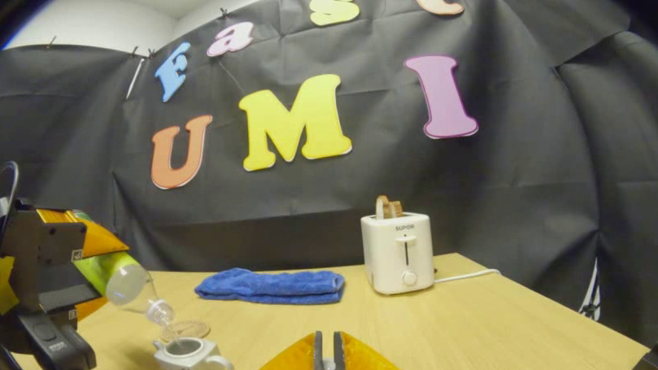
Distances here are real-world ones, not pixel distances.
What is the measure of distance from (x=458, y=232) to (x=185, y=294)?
76.6 centimetres

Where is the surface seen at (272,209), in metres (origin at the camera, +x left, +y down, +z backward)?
(0.176, 0.084, -0.802)

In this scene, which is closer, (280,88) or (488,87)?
(488,87)

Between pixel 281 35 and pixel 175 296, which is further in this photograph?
pixel 281 35

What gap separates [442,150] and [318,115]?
402 millimetres

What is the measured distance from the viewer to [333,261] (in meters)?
0.75

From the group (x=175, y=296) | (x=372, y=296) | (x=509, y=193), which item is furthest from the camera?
(x=509, y=193)

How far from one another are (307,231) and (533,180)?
0.70 meters

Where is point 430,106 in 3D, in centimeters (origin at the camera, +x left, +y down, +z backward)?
(-29.1, -26.6, -69.2)

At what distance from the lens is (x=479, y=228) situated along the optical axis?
0.64 metres

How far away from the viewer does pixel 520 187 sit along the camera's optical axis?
1.952 feet

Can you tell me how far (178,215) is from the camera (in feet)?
2.90

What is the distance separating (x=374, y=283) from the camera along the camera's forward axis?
48.3 cm

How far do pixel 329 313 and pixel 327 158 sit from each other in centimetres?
51.4

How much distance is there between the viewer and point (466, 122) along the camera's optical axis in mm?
656

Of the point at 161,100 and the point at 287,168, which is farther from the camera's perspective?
the point at 161,100

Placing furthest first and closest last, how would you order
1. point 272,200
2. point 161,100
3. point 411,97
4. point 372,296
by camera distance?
point 161,100
point 272,200
point 411,97
point 372,296

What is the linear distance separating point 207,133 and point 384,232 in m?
0.82

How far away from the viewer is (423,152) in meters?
0.70

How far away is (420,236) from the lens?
0.46 meters

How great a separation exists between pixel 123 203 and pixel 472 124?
146.9cm

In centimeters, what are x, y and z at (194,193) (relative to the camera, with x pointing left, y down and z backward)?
(50.1, 2.4, -88.8)

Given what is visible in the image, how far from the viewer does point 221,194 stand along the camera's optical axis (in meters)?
0.86
